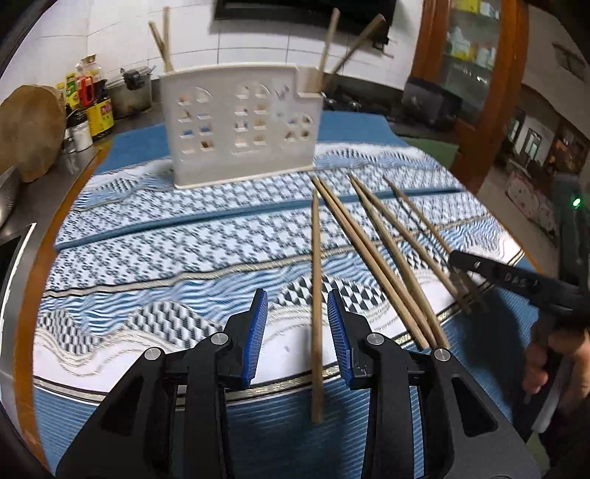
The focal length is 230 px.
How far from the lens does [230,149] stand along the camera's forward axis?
9.45 inches

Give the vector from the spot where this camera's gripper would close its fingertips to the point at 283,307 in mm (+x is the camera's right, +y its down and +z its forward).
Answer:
(-11, 17, 34)

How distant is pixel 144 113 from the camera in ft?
2.028

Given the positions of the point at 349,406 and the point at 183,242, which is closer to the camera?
the point at 349,406

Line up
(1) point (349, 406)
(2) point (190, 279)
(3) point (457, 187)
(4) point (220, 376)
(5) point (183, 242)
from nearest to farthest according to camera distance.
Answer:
(4) point (220, 376) < (1) point (349, 406) < (2) point (190, 279) < (5) point (183, 242) < (3) point (457, 187)

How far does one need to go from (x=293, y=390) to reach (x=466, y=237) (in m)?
0.286

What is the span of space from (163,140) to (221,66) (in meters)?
0.256

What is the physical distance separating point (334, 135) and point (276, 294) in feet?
1.206

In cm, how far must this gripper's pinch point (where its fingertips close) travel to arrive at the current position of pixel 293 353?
4.5

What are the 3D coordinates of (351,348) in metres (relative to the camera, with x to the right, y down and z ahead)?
(0.020, 0.041, 0.076)

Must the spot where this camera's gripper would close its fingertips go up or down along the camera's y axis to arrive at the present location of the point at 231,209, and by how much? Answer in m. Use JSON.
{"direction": "up", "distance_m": 0.065}

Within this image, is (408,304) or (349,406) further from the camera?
(408,304)

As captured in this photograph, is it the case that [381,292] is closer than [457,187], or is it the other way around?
[381,292]

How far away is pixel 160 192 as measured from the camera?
24.0cm

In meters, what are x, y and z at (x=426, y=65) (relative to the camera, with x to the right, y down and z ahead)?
(0.819, -1.098, 0.944)

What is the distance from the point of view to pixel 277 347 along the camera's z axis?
14.2 cm

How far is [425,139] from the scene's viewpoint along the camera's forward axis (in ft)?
2.684

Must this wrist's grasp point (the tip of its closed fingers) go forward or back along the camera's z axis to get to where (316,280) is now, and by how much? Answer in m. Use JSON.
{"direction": "forward", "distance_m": 0.050}

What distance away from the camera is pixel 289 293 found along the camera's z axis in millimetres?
174

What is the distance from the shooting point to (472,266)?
17.0 centimetres

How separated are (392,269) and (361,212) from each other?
83 mm

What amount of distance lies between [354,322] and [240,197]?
197 mm

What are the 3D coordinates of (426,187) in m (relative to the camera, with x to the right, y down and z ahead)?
(0.209, -0.083, 0.321)

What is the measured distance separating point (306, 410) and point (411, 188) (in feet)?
1.046

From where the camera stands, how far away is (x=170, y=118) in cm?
18.8

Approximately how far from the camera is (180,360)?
0.220ft

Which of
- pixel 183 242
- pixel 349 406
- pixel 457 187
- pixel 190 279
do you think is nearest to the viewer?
pixel 349 406
